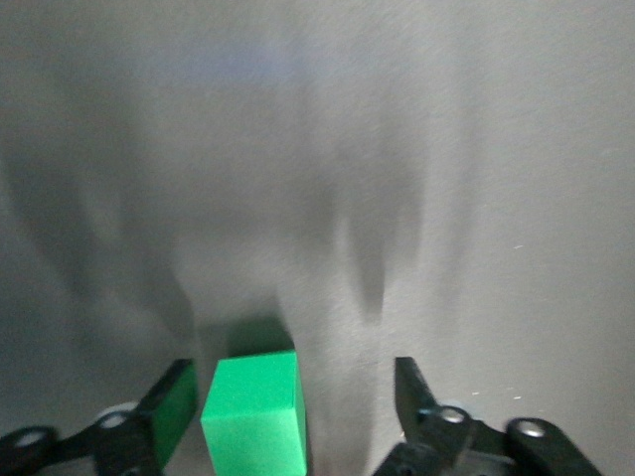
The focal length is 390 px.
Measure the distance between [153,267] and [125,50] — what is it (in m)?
0.083

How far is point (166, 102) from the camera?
142 mm

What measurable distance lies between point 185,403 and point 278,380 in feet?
0.116

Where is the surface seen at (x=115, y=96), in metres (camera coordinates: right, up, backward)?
(-0.074, 0.051, -0.140)

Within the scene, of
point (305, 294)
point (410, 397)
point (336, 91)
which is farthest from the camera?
point (305, 294)

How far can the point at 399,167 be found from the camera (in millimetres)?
154

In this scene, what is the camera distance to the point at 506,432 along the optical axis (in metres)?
0.099

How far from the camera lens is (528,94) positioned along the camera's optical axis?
5.84 inches

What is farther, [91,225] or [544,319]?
[544,319]

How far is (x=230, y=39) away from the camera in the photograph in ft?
0.449

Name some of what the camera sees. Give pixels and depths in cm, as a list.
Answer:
- green cube [255,411]: 13.5 cm

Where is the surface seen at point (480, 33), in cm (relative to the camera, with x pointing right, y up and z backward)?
(6.0, 7.5, -14.1)

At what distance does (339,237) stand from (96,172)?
0.323 feet

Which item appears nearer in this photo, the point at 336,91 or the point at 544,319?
the point at 336,91

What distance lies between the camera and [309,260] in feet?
0.540

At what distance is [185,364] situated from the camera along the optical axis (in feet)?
0.477

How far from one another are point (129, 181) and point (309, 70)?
81mm

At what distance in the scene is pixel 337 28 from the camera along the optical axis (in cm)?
13.8
